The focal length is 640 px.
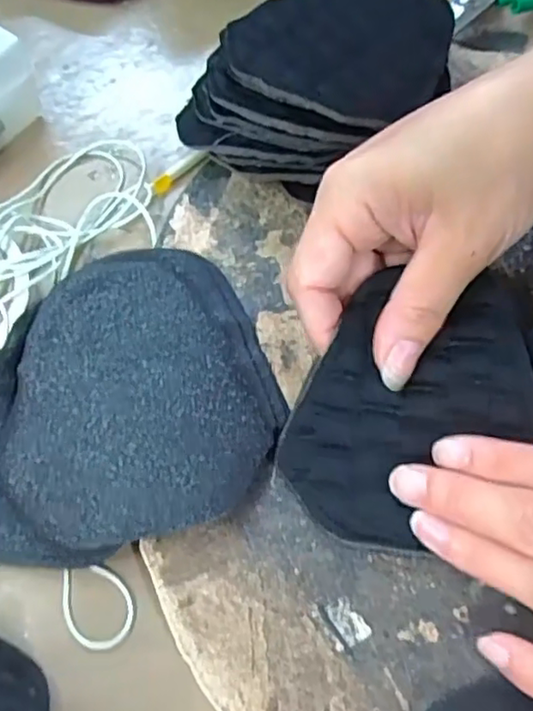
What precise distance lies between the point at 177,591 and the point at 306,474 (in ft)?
0.20

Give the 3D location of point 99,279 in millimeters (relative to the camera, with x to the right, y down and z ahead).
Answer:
(-68, -31, 259)

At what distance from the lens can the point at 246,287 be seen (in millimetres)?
274

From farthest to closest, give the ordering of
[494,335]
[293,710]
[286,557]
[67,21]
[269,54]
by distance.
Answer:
[67,21], [269,54], [494,335], [286,557], [293,710]

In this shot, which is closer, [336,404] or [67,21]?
[336,404]

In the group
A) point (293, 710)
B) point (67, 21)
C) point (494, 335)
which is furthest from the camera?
point (67, 21)

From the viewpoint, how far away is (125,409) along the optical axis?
0.23m

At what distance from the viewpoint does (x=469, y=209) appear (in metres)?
0.21

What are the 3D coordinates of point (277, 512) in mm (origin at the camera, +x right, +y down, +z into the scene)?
(4, 56, 227)

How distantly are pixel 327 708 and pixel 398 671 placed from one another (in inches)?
1.01

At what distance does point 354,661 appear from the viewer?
8.02 inches

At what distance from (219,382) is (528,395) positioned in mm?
114

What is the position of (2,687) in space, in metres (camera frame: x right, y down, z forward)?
(-0.072, 0.091, 0.171)

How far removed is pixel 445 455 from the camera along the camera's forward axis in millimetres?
221

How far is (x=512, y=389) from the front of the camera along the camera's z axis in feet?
0.78

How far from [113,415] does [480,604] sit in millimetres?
143

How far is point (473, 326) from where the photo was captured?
0.800ft

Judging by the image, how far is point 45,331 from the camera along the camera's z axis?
0.822 ft

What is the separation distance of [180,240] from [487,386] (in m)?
0.14

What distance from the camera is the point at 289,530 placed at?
224 mm

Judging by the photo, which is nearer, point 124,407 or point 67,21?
point 124,407

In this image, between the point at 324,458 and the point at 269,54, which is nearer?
the point at 324,458

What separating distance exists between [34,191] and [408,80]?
0.18 meters
